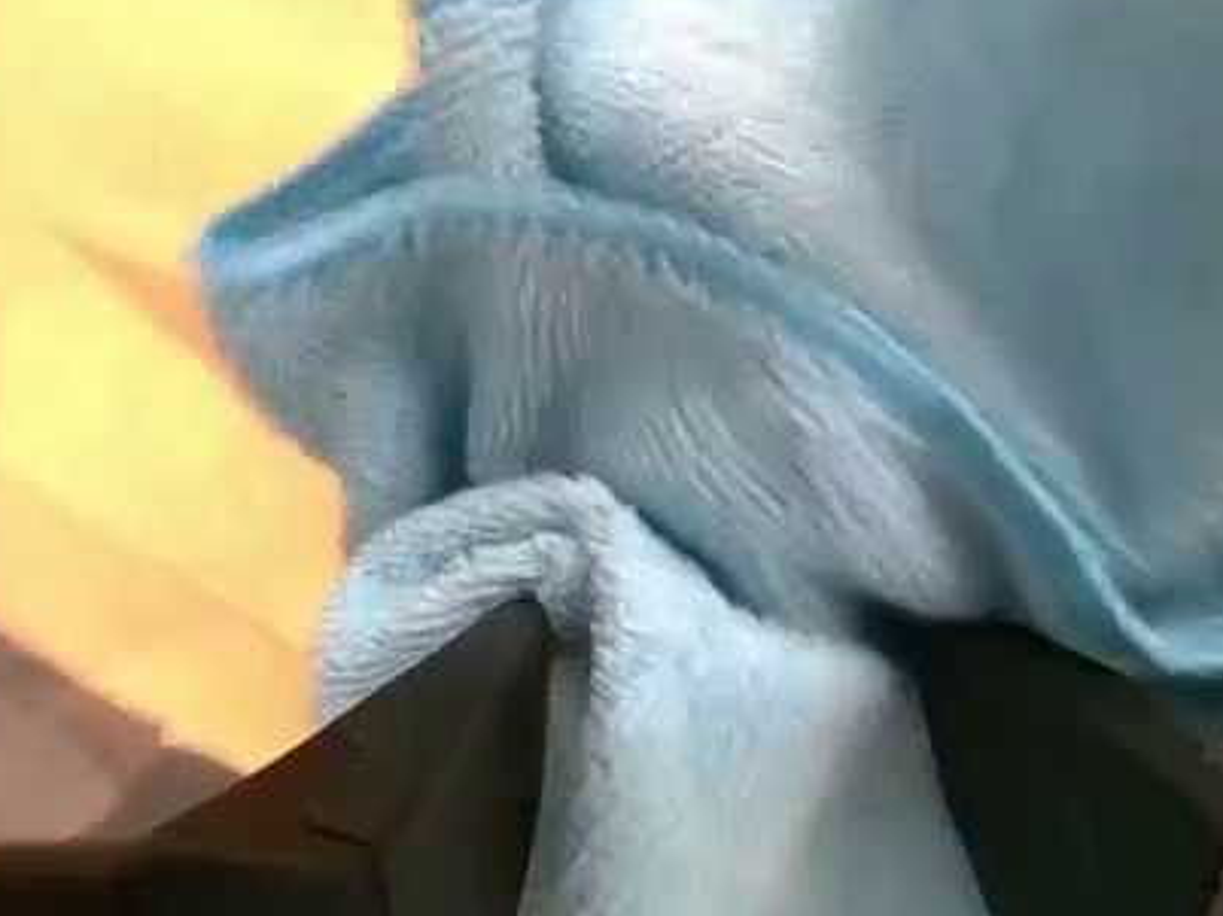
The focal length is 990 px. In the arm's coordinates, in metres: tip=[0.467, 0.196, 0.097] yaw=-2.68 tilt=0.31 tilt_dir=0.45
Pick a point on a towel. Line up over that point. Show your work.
Towel: pixel (932, 269)
Going straight down, the gripper lands at: (753, 635)
Offset right in the picture: about 0.015 m
Offset up in the picture: about 0.041 m
Picture right, in the arm's axes = (cos(yaw), sin(yaw)) = (cos(-2.68), sin(-2.68)) = (-0.895, -0.445)
Picture up, in the arm's axes = (-sin(yaw), cos(yaw)) = (0.445, -0.895)
Move = offset right * picture right + offset up * picture up = 0.015 * (-0.895, -0.445) + 0.041 * (0.445, -0.895) = (0.005, -0.043) m
Goal = tip + move = (0.467, 0.196) + (0.005, -0.043) = (0.472, 0.153) m
Length of the move = sqrt(0.005^2 + (-0.043)^2) = 0.043 m
Lined up before moving (within 0.02 m)? 0.043 >= 0.02, so no
